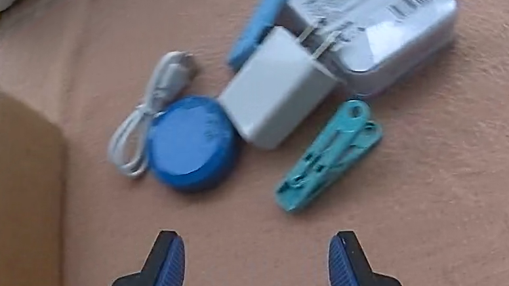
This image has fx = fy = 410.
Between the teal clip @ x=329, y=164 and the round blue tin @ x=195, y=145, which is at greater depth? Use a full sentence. Of the teal clip @ x=329, y=164 and the round blue tin @ x=195, y=145, the more distant from the viewpoint is the round blue tin.
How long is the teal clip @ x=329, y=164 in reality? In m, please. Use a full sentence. The longest side of the teal clip @ x=329, y=164 is approximately 0.057m.
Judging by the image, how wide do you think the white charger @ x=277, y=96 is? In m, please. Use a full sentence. The white charger @ x=277, y=96 is roughly 0.049m across.
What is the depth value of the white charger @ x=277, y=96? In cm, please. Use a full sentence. The camera sees the white charger @ x=277, y=96 at a depth of 17.9cm.
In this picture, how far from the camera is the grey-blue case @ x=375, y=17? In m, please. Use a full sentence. The z-distance from the camera to the grey-blue case @ x=375, y=17 is 0.182m.
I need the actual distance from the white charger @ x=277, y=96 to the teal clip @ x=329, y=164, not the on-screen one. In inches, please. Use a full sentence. The estimated distance from the teal clip @ x=329, y=164 to the white charger @ x=277, y=96 is 1.5in.
